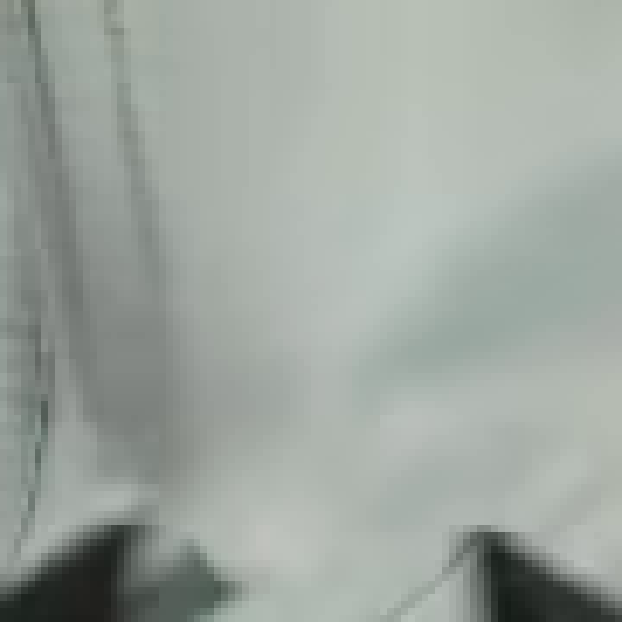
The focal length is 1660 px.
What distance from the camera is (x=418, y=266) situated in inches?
8.65

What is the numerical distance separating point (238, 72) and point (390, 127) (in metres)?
0.021

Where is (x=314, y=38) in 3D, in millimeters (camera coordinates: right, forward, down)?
(0, 198, -32)

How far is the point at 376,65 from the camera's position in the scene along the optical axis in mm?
202

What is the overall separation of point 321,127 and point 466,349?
42 millimetres

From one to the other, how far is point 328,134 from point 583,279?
0.148 ft

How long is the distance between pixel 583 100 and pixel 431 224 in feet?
0.082

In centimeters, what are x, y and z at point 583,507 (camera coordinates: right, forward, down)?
(4.1, 24.8, 2.9)

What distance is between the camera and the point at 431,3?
20.0 cm

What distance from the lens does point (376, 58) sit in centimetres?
20.1

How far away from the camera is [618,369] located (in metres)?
0.237

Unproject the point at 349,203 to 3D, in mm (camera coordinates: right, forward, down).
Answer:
(5, 212, -14)

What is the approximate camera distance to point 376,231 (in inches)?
8.47

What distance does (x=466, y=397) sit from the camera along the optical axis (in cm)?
23.2

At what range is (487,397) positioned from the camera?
23.3cm

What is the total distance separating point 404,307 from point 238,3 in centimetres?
5.1

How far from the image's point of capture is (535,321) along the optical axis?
22.8cm

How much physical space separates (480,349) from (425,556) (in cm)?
3.6
